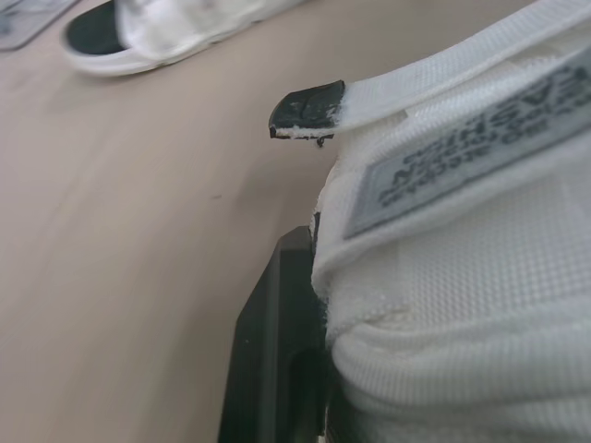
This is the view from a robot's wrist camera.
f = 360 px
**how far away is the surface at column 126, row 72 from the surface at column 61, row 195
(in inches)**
roughly 4.0 in

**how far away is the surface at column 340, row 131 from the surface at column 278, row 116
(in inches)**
roughly 0.7 in

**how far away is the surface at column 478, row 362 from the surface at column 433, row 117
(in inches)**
roughly 1.6 in

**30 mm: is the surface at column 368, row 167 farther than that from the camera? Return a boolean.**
true

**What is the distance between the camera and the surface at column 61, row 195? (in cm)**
roughly 20.7 cm

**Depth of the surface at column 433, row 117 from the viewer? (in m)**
roughly 0.065 m

